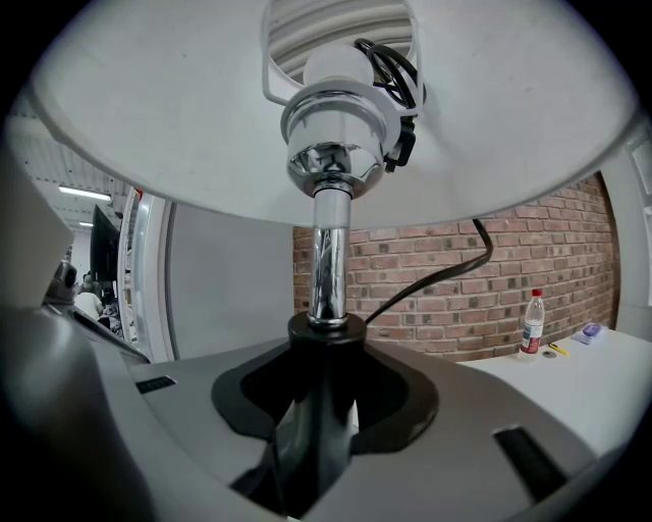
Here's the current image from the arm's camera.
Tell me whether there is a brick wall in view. Yes, there is.
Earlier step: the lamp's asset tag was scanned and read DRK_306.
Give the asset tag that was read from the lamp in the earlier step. DRK_306
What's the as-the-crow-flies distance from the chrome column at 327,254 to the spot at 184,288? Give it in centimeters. That's roughly 37 centimeters.
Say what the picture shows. A lamp with a chrome stem and a wide white shade is seen close up from below, with a brick wall and a white table behind it.
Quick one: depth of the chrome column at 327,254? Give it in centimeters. It's about 7 centimeters away.
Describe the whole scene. A lamp with a shiny chrome stem and a broad white shade fills the middle of the view, with a black cable running off to the right. Behind it are a plain grey panel and a brick wall, and a bottle with a red cap stands on a white table to the right. On the left, a gap opens onto a room with a bright ceiling light and a dark screen.
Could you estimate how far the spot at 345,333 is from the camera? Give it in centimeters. Maybe 7 centimeters.
